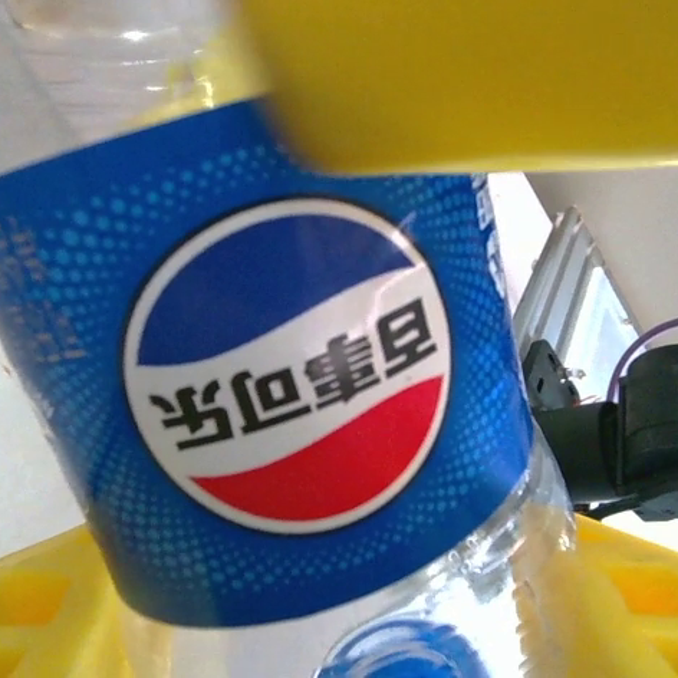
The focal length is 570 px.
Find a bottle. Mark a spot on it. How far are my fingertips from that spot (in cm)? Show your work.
Where the fingertips would meet: pixel (344, 542), depth ≈ 9.4 cm
Bottle: pixel (263, 354), depth ≈ 4.8 cm
Forward = object depth - fingertip depth = 4.8 - 9.4 = -4.6 cm
Right of the fingertips ≈ -0.8 cm
Down from the fingertips ≈ -3.3 cm
Total distance = √(forward² + right² + down²) = √((-4.6)² + (-0.8)² + (-3.3)²) = 5.7 cm
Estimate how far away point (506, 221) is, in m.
0.469
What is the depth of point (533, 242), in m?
0.496
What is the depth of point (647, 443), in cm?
29.1
